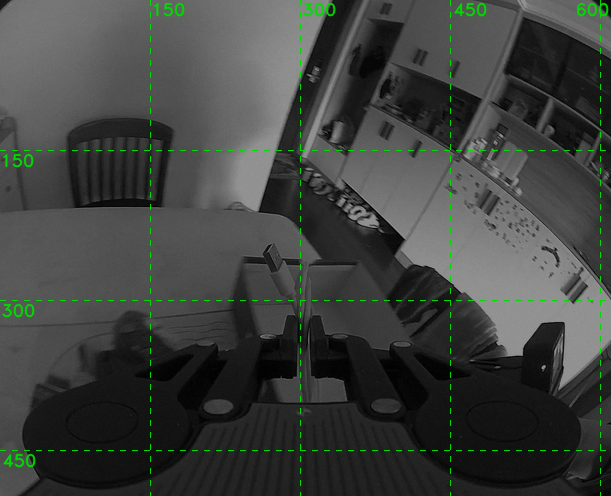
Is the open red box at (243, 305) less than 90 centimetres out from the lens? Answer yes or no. Yes.
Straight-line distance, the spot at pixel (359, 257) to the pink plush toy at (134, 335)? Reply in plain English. The distance is about 194.5 centimetres.
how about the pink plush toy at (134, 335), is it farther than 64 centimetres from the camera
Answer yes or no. No.
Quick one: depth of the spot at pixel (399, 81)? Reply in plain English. Close to 220.1 centimetres.
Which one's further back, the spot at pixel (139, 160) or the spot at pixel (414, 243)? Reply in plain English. the spot at pixel (414, 243)
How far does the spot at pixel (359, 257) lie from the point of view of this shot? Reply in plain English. The depth is 211.0 centimetres.
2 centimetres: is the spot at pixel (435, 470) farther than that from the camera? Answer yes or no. Yes.
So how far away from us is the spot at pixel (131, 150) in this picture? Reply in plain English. Roughly 94.9 centimetres.
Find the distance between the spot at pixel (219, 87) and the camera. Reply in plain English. The depth is 102.1 centimetres.
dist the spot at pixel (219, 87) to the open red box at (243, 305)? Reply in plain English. Looks like 104.1 centimetres.
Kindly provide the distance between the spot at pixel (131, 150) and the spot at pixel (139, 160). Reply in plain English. I'd say 5.8 centimetres.
